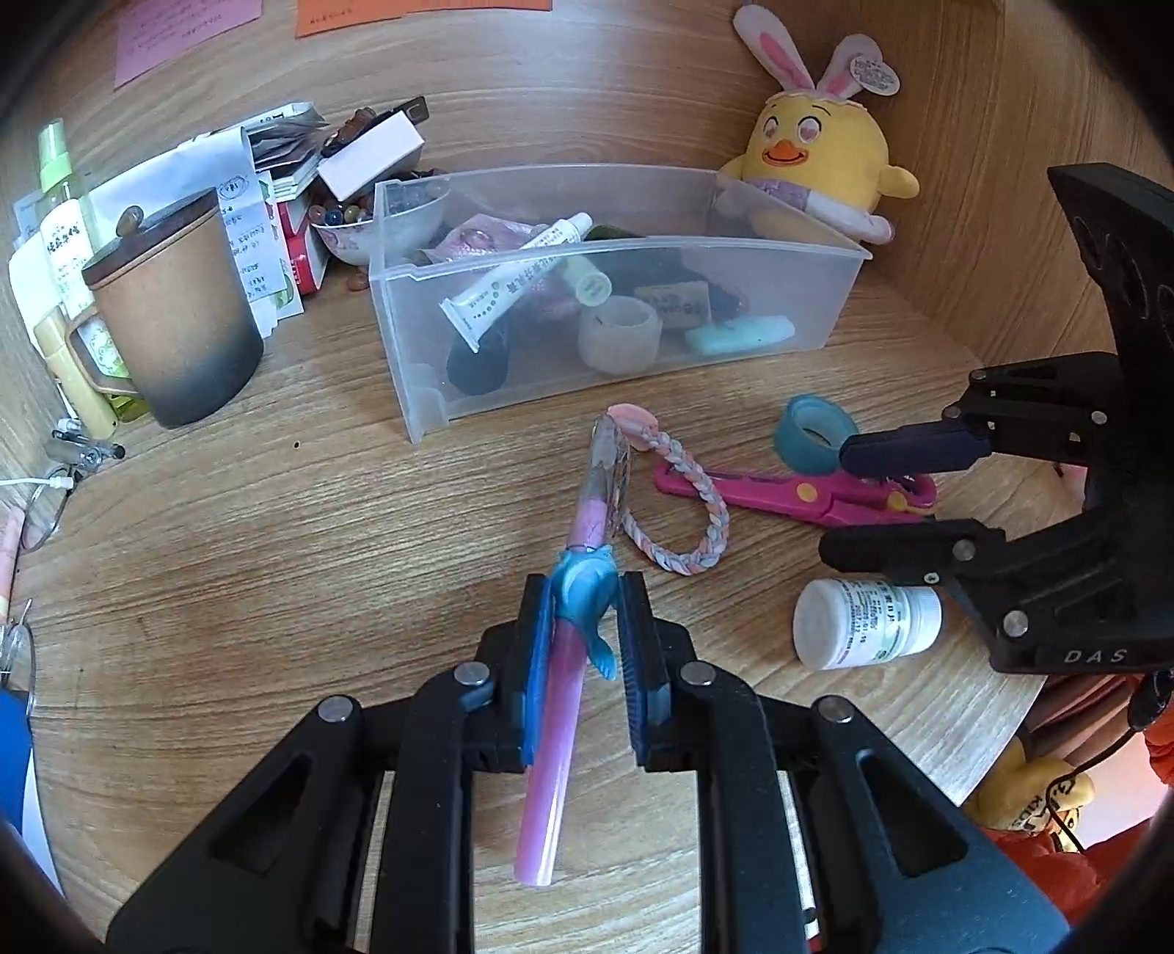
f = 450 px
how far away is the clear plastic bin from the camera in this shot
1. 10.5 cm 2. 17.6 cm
2

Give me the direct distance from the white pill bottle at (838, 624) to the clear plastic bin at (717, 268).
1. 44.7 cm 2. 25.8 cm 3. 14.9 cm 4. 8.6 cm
3

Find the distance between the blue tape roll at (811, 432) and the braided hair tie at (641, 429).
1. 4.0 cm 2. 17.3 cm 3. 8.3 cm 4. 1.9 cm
3

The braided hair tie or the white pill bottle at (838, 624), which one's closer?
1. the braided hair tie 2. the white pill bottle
2

